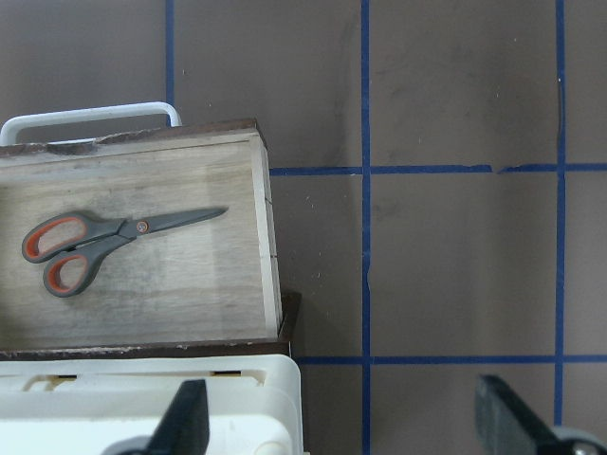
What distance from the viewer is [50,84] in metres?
0.551

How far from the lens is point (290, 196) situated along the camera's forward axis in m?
0.548

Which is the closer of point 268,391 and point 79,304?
point 268,391

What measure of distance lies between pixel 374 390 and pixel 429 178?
0.895ft

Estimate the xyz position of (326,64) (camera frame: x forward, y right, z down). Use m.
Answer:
(0.541, 0.027, -0.202)

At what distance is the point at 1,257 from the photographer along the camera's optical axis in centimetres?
43.4

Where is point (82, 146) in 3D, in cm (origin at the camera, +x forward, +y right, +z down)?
(38.9, -19.6, -7.3)

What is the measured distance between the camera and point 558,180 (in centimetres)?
53.8

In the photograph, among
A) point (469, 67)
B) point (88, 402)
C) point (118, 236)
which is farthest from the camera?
point (469, 67)

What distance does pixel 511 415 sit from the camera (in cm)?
11.9

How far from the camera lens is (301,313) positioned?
1.813 ft

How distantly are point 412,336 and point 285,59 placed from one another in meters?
0.379

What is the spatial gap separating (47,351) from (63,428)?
111 mm

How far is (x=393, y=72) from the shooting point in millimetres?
539

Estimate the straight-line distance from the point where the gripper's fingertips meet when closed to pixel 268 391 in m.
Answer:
0.126

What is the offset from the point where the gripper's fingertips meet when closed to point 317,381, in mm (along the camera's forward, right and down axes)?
(394, 4, 134)

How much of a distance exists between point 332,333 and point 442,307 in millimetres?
140

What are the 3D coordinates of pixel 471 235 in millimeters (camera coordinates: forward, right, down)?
(543, 206, 8)

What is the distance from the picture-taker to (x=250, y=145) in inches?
15.32

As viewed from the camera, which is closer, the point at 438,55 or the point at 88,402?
the point at 88,402

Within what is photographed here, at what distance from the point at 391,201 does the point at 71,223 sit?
35.6 centimetres

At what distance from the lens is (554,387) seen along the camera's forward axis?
1.795ft

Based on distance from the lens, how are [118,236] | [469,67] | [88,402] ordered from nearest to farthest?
1. [88,402]
2. [118,236]
3. [469,67]

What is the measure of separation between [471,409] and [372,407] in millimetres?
124

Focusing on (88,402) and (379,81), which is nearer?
(88,402)

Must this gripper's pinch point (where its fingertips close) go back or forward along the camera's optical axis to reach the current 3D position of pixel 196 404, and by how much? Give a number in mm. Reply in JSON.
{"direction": "back", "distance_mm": 28}

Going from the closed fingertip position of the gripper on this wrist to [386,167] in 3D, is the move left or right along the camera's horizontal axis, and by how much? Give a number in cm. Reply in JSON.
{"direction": "right", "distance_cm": 8.9}
